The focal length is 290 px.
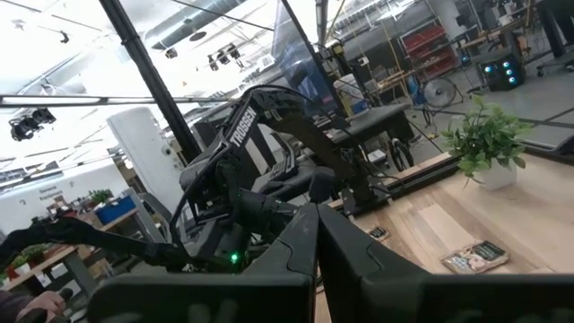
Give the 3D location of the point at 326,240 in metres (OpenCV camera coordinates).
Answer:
(0.011, 0.022, 0.083)

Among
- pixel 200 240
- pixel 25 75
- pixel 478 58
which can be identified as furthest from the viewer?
pixel 478 58

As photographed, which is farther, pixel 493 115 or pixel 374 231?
pixel 374 231

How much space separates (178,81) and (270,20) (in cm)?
160.8

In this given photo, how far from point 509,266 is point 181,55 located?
4.60 metres

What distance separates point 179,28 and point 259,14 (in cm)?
125.3

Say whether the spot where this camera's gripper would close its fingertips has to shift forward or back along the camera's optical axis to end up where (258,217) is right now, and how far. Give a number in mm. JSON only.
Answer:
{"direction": "forward", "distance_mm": 296}

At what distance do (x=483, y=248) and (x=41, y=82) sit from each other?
446.9 centimetres

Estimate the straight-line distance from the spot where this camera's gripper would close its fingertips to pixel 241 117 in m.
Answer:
0.38

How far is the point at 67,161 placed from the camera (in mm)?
3860

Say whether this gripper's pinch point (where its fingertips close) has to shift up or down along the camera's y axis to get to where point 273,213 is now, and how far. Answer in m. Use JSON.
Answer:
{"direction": "down", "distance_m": 0.052}

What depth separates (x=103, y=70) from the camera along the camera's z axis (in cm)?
364.0

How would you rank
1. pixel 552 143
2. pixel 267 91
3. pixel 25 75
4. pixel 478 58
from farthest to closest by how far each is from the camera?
pixel 478 58 → pixel 25 75 → pixel 552 143 → pixel 267 91

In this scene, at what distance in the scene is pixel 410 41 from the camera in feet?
13.00

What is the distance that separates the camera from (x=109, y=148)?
3920 mm

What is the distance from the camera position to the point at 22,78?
3201 mm

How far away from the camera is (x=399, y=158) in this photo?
1.65 meters

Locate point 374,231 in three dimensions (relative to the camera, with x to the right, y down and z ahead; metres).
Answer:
(0.192, 0.152, 0.647)

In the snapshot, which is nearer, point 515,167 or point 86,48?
point 515,167

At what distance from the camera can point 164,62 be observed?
4.18 m

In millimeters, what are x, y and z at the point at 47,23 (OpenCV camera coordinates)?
(-2273, -1323, 2740)

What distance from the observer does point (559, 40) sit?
3.42 metres

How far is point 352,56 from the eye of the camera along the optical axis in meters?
4.05

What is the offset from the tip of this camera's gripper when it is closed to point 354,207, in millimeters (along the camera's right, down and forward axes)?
(164, 97, 657)

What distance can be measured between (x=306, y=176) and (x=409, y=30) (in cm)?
369.4

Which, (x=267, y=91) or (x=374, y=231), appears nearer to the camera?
(x=267, y=91)

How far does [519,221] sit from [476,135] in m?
0.17
